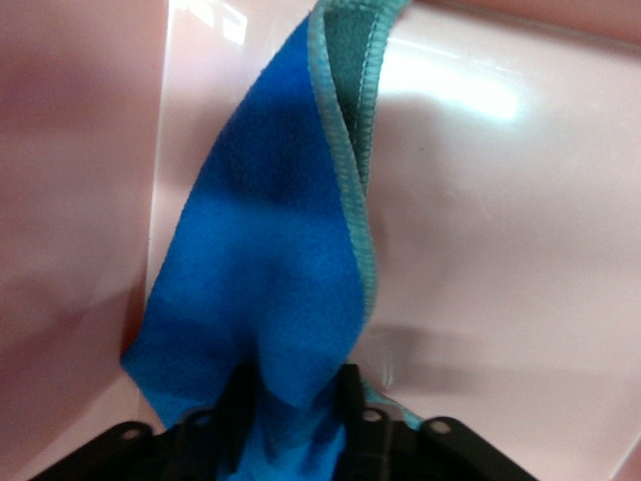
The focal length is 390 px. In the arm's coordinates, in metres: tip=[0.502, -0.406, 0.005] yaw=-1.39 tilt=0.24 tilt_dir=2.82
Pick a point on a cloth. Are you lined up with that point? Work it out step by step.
Cloth: pixel (265, 283)
Going straight down, the gripper lands at: (297, 383)
Gap right in the picture ≈ -0.006 m
Gap up in the picture ≈ 0.054 m
Picture right, in the arm's axes = (cos(yaw), sin(yaw)) = (cos(-1.39), sin(-1.39)) = (0.180, -0.984)
Picture up, in the arm's axes = (-sin(yaw), cos(yaw)) = (0.984, 0.180)
Move = gap right * picture right + gap up * picture up = -0.006 * (0.180, -0.984) + 0.054 * (0.984, 0.180) = (0.052, 0.016) m
Target = tip + move = (0.502, -0.406) + (0.052, 0.016) = (0.554, -0.390) m
Length of the move = sqrt(0.052^2 + 0.016^2) = 0.054 m
Lined up (within 0.02 m)? 0.054 >= 0.02, so no
